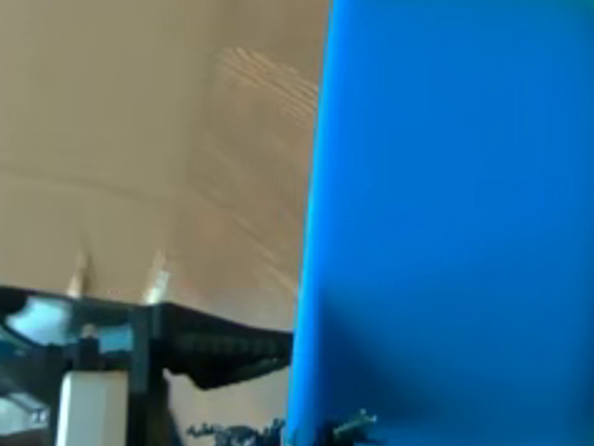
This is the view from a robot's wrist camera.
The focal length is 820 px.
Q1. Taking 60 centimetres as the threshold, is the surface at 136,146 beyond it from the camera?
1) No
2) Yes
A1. 2

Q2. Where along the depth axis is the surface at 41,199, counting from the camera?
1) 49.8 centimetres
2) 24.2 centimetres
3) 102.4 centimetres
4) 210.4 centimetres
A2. 3

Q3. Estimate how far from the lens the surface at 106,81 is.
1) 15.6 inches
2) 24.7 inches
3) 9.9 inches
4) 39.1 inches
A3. 4

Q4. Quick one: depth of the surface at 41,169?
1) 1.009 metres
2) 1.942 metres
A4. 1

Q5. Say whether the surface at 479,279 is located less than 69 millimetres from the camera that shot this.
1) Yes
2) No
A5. 2

